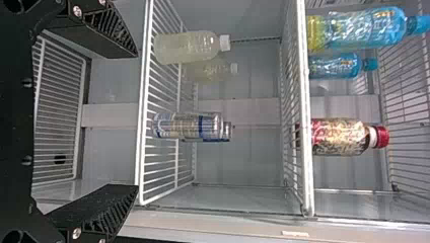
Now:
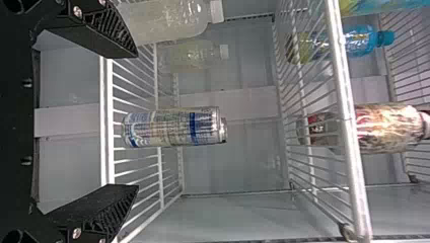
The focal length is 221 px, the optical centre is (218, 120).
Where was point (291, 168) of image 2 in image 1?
[285, 169]
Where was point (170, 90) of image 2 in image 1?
[191, 97]
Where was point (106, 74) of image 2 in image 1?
[145, 83]
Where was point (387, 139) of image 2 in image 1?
[338, 144]
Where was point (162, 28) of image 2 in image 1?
[185, 54]
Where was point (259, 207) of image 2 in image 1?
[251, 195]
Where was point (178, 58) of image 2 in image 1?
[198, 72]
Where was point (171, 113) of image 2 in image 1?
[186, 115]
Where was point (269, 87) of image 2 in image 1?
[273, 99]
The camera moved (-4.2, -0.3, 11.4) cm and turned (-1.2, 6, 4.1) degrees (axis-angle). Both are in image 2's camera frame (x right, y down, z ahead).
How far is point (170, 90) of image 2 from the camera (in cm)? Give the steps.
Same point in image 1: (191, 97)
Lens distortion: small
Corrected for the turn = (191, 97) rotated by (1.2, -6, -4.1) degrees = (165, 95)
Disparity in x = 165 - 170 = -5 px, too small to triangulate
Depth: about 61.2 cm
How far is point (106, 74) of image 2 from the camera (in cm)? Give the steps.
Same point in image 1: (145, 83)
Lens distortion: small
Corrected for the turn = (145, 83) rotated by (1.2, -6, -4.1) degrees = (115, 83)
Disparity in x = 115 - 106 = 9 px, too small to triangulate
Depth: about 27.5 cm
